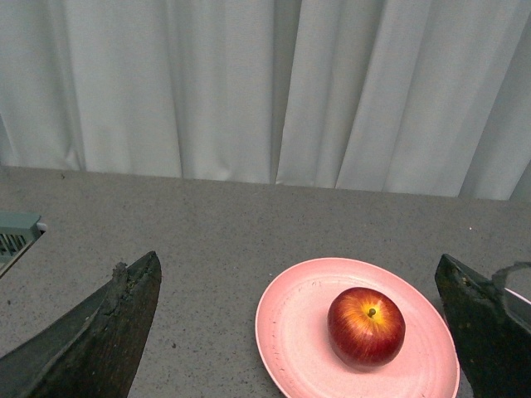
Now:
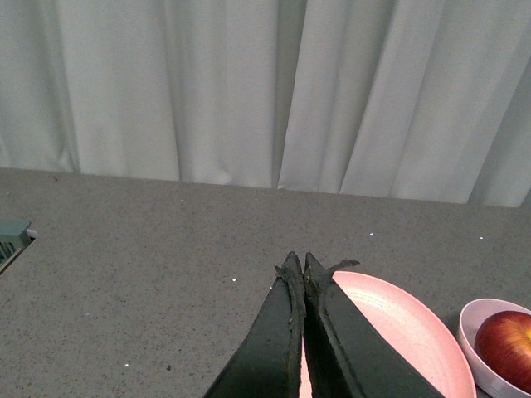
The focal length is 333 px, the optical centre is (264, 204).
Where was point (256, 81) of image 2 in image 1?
[254, 81]
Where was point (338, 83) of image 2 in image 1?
[331, 82]
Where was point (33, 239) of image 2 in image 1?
[43, 231]
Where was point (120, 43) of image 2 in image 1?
[125, 46]
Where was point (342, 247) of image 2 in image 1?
[337, 237]
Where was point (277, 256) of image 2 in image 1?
[275, 246]
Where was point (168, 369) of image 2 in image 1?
[174, 346]
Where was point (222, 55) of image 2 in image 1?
[222, 56]
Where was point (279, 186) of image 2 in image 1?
[277, 182]
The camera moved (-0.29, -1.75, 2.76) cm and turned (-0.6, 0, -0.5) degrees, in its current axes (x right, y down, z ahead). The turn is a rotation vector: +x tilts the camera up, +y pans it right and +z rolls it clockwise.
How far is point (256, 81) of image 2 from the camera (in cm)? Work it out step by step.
Same point in image 1: (254, 81)
Lens distortion: small
Without the rotation = (254, 81) rotated by (0.6, 0, 0.5) degrees = (255, 77)
Shift in y = 77 - 81 = -4 px, too small to triangulate
Depth by eye ≈ 54.9 cm
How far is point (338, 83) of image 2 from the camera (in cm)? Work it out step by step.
Same point in image 1: (331, 82)
Lens distortion: small
Without the rotation = (331, 82) rotated by (0.6, 0, 0.5) degrees = (332, 79)
Shift in x = 332 - 338 = -6 px, too small to triangulate
Depth by eye ≈ 55.5 cm
